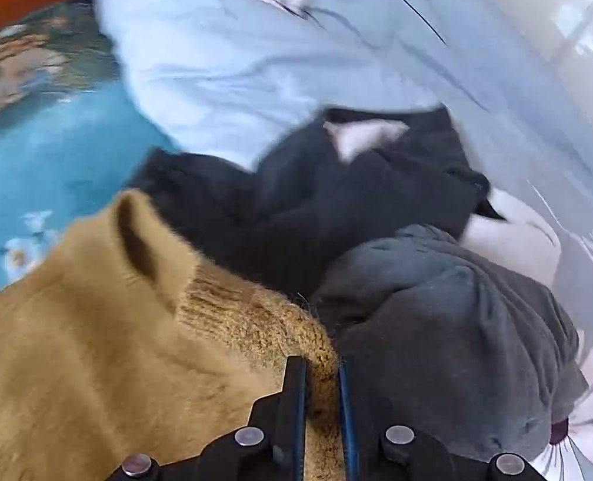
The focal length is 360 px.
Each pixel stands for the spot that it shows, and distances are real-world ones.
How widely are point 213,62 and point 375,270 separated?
1.106ft

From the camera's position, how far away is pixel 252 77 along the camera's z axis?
1.275ft

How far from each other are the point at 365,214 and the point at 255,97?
0.656 feet

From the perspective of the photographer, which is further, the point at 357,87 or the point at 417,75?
the point at 417,75

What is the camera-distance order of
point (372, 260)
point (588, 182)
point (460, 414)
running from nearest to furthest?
point (460, 414) → point (372, 260) → point (588, 182)

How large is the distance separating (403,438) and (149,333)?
0.652 feet

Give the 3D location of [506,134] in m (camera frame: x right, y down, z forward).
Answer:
(0.371, -0.199, 0.546)

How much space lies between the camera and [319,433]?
0.330ft

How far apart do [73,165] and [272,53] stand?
279 mm

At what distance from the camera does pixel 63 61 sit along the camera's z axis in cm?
45.2

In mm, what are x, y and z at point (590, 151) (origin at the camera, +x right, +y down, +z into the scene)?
(563, -192, 511)

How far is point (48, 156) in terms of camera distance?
15.04 inches

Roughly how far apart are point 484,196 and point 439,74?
14.13 inches

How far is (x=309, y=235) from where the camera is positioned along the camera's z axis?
11.66 inches

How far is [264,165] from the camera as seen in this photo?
0.362 metres

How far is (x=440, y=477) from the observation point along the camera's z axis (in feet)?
0.185

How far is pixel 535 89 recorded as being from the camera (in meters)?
0.515

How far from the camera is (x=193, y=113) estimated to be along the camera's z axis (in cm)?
40.6

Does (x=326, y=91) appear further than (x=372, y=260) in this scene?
Yes

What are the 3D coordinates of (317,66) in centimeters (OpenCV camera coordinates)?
(2.2, -20.7, 39.0)

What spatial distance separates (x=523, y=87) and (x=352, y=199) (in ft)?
1.604

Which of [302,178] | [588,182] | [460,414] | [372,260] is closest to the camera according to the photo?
[460,414]

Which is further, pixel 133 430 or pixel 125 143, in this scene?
pixel 125 143
